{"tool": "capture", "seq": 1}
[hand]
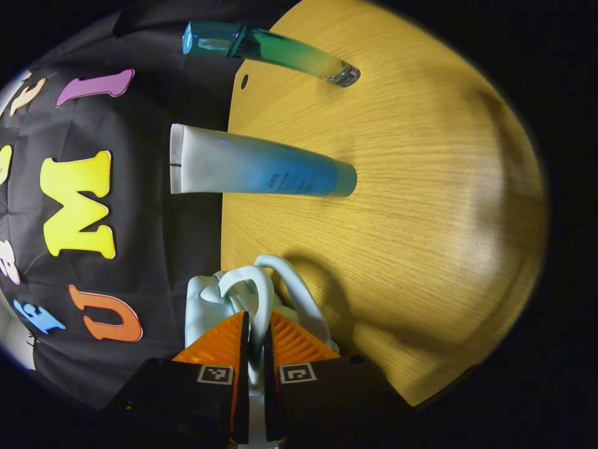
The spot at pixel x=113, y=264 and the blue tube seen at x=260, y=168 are 626 mm apart.
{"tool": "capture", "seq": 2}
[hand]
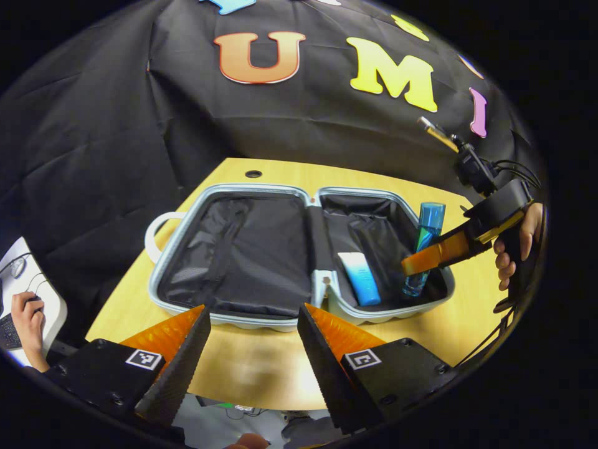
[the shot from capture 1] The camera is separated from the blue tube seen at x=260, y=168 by 94 mm.
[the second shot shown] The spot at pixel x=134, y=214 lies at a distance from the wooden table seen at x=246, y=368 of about 749 mm.
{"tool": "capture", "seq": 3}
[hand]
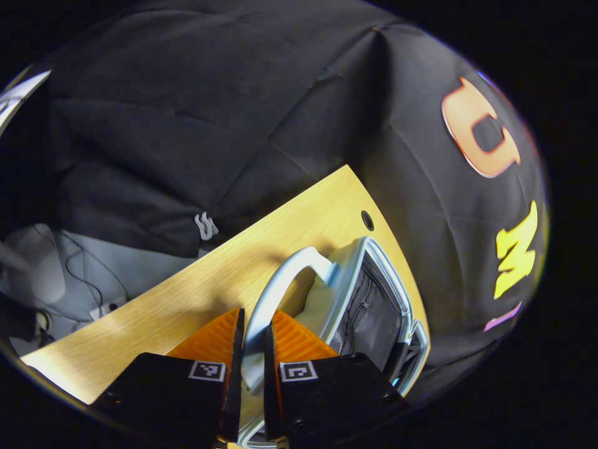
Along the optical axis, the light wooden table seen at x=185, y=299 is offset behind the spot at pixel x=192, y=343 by 41 mm.
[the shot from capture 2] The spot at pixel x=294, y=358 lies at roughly 199 mm from the camera.
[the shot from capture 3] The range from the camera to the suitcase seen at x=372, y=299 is 240 mm.
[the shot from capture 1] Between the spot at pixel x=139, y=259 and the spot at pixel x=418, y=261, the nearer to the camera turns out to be the spot at pixel x=418, y=261.
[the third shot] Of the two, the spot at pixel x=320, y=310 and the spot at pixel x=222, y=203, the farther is the spot at pixel x=222, y=203.
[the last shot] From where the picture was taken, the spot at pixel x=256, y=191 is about 672 mm away.
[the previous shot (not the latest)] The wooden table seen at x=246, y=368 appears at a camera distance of 178 mm.
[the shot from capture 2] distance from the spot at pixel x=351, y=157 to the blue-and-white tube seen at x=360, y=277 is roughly 529 mm
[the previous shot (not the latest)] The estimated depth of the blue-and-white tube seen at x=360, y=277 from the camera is 299 mm.
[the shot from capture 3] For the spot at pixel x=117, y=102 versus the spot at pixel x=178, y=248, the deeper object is the spot at pixel x=178, y=248.
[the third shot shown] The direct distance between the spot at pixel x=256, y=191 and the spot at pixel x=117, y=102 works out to 559 mm.
